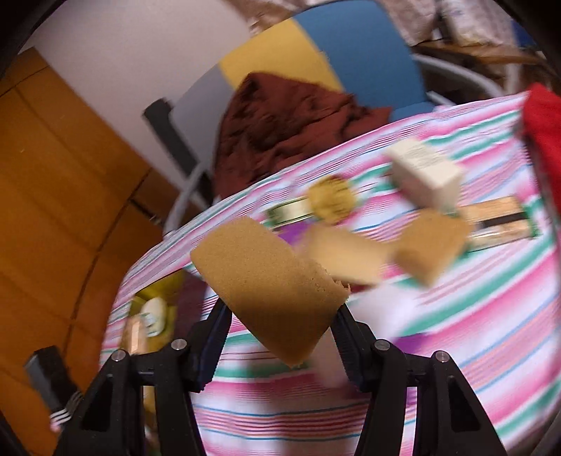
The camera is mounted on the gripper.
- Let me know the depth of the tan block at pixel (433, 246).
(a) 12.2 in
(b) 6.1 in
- b
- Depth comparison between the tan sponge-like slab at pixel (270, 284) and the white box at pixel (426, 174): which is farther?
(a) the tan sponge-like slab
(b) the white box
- b
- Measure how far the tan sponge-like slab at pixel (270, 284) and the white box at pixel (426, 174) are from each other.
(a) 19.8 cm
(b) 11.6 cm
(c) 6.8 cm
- a
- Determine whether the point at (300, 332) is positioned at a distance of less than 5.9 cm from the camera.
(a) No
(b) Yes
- a
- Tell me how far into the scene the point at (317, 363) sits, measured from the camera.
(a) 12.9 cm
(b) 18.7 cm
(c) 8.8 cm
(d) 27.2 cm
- b
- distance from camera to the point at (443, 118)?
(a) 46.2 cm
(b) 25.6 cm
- b
